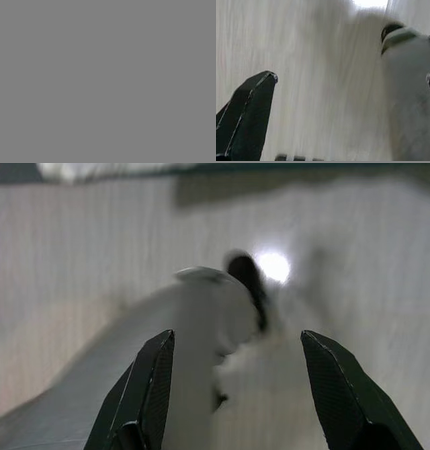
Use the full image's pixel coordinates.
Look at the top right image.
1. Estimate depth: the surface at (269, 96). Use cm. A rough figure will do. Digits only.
10
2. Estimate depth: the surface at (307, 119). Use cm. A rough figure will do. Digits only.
68
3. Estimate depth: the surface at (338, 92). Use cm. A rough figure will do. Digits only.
65
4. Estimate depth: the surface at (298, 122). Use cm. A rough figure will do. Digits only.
69
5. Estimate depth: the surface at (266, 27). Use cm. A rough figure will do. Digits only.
61
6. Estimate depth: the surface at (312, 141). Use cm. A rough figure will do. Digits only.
70
